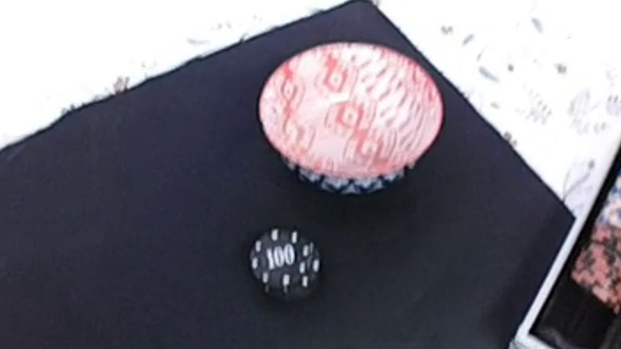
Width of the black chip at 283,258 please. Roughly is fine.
4 cm
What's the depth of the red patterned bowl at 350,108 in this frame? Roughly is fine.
43 cm
